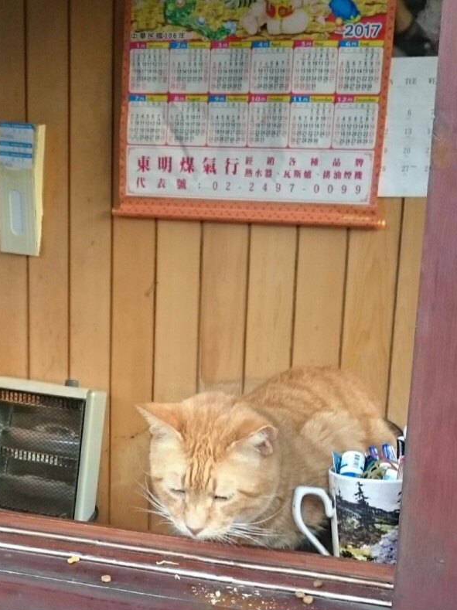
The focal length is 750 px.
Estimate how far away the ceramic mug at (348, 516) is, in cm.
107.3
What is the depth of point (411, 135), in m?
1.737
